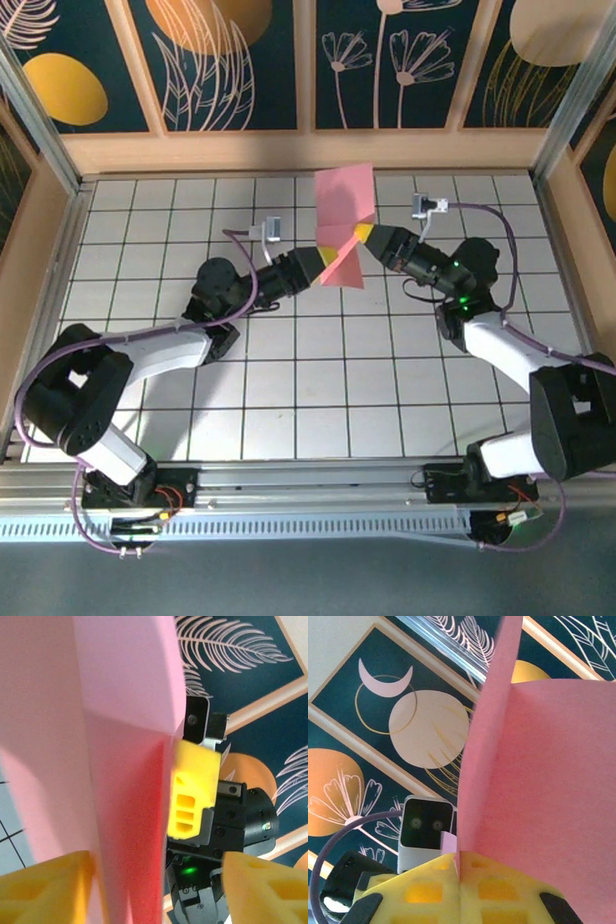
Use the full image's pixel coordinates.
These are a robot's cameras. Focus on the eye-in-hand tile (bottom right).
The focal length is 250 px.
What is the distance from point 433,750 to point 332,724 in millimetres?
314

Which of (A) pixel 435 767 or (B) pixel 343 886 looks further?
(A) pixel 435 767

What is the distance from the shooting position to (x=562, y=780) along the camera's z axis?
158 millimetres

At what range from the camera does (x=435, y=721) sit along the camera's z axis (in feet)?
2.668

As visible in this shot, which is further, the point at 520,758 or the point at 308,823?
the point at 308,823

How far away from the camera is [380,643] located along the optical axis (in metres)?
0.787

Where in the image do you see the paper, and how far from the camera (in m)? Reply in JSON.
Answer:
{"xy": [556, 776], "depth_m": 0.158}

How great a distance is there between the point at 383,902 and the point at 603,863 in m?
0.140

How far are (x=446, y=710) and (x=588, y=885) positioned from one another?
731 millimetres

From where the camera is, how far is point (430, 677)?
2.667ft

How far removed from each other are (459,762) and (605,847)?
67.3cm

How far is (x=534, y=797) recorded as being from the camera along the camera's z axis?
0.509ft

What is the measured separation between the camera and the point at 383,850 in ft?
2.416

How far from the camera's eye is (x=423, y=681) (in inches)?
31.81

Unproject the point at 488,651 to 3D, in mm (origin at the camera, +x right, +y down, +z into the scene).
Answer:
(77, -345, 741)

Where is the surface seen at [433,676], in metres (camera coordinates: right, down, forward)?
(-0.092, -0.302, 0.814)

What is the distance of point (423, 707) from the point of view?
2.650ft

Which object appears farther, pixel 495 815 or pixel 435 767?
pixel 435 767
